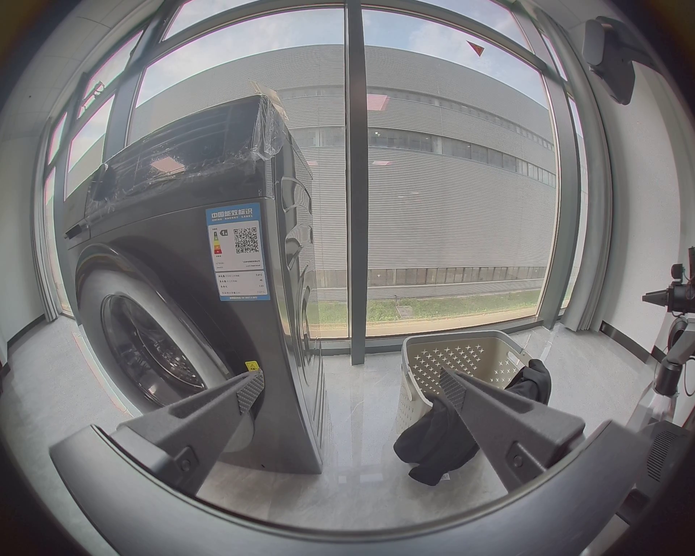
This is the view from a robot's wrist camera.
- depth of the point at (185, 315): 6.6 in
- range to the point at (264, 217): 7.1 in
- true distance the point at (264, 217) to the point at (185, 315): 5.6 in
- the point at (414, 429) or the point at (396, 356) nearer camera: the point at (414, 429)
